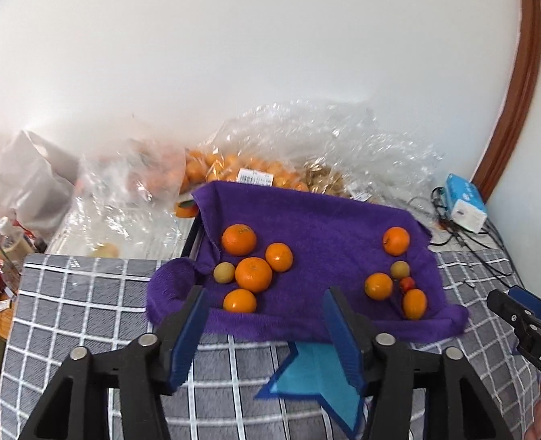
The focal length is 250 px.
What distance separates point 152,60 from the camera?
0.330 m

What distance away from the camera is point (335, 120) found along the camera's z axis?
0.341 meters

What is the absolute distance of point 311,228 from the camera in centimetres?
35.4

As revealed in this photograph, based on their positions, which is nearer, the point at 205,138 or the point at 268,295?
the point at 268,295

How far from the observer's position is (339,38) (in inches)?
13.07

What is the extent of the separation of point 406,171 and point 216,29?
424 millimetres

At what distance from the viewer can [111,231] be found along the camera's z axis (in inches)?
10.89

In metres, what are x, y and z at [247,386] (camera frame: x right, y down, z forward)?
(-0.021, 0.153, 0.192)

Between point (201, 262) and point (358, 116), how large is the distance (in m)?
0.372

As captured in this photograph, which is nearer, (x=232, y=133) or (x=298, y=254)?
(x=298, y=254)

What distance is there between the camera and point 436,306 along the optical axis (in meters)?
0.250

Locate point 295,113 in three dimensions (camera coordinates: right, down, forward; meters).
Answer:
(0.039, -0.161, 0.351)

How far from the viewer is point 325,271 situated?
0.984ft

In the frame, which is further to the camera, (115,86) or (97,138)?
(97,138)

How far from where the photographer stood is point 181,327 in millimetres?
78

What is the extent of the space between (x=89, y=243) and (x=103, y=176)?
0.313ft

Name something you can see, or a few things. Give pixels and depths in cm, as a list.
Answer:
- small yellowish fruit (222,272): 25.9 cm
- grey checked blanket (69,323): 19.2 cm
- purple towel (322,222): 36.7 cm

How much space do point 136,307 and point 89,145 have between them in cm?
39.8
